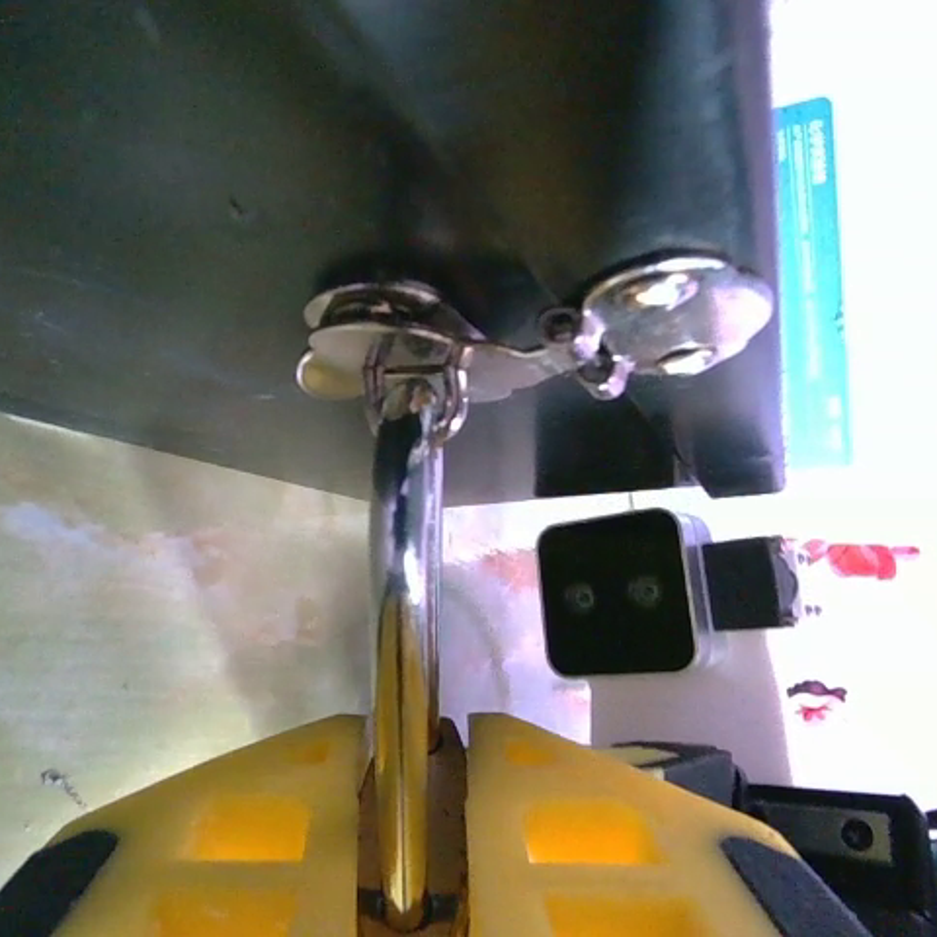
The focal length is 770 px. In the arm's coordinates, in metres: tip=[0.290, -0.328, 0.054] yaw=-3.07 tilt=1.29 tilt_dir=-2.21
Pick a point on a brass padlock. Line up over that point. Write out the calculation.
Brass padlock: at (405, 801)
Going straight down, the gripper lands at: (162, 703)
Gap right in the picture: about -0.028 m (measured parallel to the ground, though from here the point appears right of the landing spot)
Gap up in the picture: about -0.007 m
Picture right, in the arm's axes = (cos(yaw), sin(yaw)) = (cos(-3.07), sin(-3.07)) = (-0.997, -0.072)
Picture up, in the arm's axes = (-sin(yaw), cos(yaw)) = (0.072, -0.997)
Move = gap right * picture right + gap up * picture up = -0.028 * (-0.997, -0.072) + (-0.007) * (0.072, -0.997) = (0.027, 0.009) m
Goal = tip + move = (0.290, -0.328) + (0.027, 0.009) = (0.317, -0.319) m
Distance to move = sqrt(0.027^2 + 0.009^2) = 0.028 m
Lined up before moving (within 0.02 m)? 0.028 >= 0.02, so no
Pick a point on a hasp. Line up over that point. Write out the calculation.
Hasp: at (405, 362)
Going straight down, the gripper lands at: (162, 703)
Gap right in the picture: about -0.040 m (measured parallel to the ground, though from here the point appears right of the landing spot)
Gap up in the picture: about 0.027 m
Picture right, in the arm's axes = (cos(yaw), sin(yaw)) = (cos(-3.07), sin(-3.07)) = (-0.997, -0.072)
Picture up, in the arm's axes = (-sin(yaw), cos(yaw)) = (0.072, -0.997)
Move = gap right * picture right + gap up * picture up = -0.040 * (-0.997, -0.072) + 0.027 * (0.072, -0.997) = (0.042, -0.024) m
Goal = tip + move = (0.290, -0.328) + (0.042, -0.024) = (0.332, -0.352) m
Distance to move = sqrt(0.042^2 + (-0.024)^2) = 0.048 m
Lined up before moving (within 0.02 m)? 0.048 >= 0.02, so no
